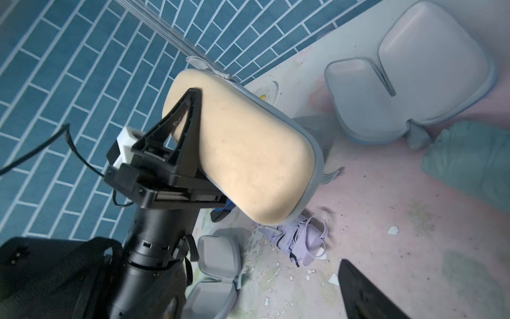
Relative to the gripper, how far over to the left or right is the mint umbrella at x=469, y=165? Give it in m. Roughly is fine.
Right: 0.19 meters

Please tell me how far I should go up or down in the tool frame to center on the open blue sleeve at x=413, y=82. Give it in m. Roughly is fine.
Up: 0.07 meters

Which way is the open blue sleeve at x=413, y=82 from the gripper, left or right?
Right

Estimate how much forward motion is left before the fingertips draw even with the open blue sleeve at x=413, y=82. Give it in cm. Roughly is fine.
22 centimeters

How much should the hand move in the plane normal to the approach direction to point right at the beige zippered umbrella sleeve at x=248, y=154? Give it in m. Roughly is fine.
Left: 0.01 meters, up: 0.04 meters

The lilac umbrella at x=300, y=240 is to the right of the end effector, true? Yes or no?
Yes

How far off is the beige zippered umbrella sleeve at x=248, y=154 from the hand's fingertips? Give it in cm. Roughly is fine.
7 centimeters

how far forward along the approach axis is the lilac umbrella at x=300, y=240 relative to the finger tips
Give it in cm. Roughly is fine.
13 centimeters

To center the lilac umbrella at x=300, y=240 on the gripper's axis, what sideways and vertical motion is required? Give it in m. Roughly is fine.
Right: 0.06 meters, down: 0.12 meters

